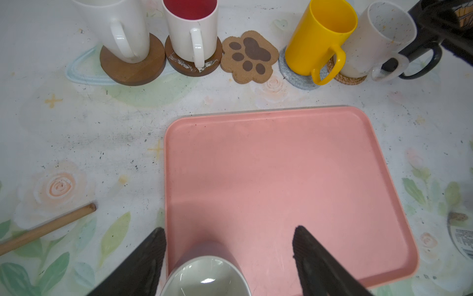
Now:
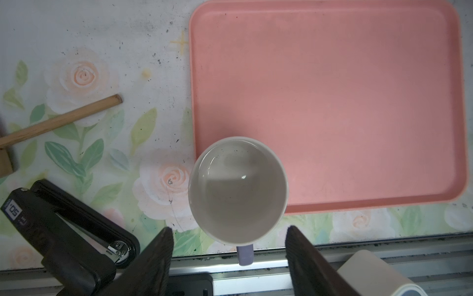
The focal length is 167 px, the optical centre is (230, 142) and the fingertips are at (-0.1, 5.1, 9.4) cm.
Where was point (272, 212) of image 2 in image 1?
out of view
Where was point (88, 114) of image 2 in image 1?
[57, 228]
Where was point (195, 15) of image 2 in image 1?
[170, 128]
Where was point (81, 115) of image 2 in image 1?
[49, 230]
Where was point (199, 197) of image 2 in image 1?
out of view
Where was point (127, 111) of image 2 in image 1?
[100, 218]
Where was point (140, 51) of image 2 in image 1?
[119, 159]
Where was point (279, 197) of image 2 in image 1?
out of view
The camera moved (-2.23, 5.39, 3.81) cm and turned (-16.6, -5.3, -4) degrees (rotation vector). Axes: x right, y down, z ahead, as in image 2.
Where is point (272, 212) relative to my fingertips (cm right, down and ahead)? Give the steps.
Same point in image 1: out of view, so can't triangulate
Estimated depth ≈ 15.5 cm
Right of the camera ≈ 3.9 cm
Down from the camera ≈ 6.1 cm
From the fingertips = (right, down, depth) - fingertips = (3.9, 6.1, 15.5) - (-0.1, 5.1, 9.4) = (4.0, 1.0, 6.1) cm
Would the fingertips close on that exact spot? no
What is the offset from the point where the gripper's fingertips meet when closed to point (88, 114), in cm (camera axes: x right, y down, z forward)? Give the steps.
Same point in image 1: (57, 228)
Lens distortion: small, but non-square pixels can throw off triangulation
Estimated depth ≈ 21.7 cm
Right of the camera ≈ -18.5 cm
Down from the camera ≈ -3.4 cm
From the fingertips = (right, down, depth) - fingertips = (-18.5, -3.4, 21.7) - (-0.1, 5.1, 9.4) = (-18.4, -8.5, 12.3) cm
Would the fingertips close on that exact spot? no
